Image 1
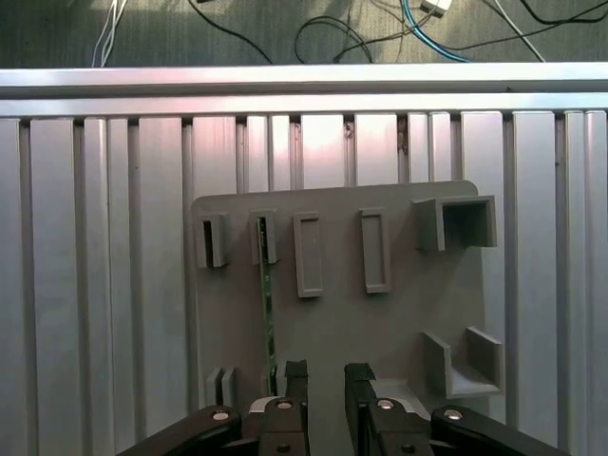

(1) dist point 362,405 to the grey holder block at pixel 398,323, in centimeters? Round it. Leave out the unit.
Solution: 16
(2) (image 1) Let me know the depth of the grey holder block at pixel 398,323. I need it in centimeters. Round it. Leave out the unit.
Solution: 27
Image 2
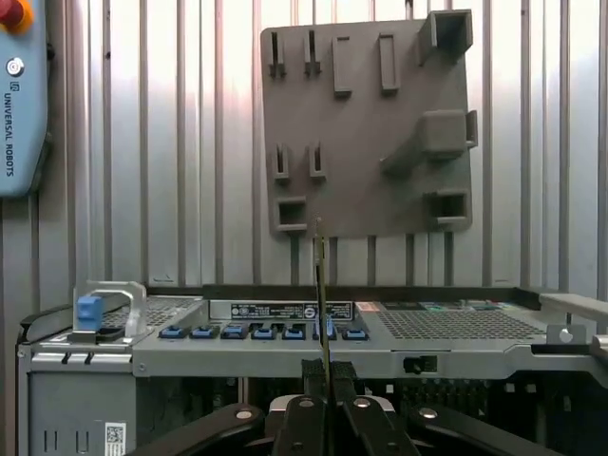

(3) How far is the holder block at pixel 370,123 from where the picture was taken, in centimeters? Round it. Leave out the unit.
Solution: 38
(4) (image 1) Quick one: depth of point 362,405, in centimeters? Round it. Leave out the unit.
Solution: 12
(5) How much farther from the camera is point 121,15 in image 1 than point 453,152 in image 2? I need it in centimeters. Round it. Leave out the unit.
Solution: 85
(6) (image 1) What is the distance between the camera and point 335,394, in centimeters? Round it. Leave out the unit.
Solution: 27
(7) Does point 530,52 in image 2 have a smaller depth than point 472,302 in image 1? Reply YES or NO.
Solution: NO
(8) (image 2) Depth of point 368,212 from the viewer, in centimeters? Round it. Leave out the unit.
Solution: 38
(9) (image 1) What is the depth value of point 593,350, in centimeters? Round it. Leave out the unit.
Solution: 28
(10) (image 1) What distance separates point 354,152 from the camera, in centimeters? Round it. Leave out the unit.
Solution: 28
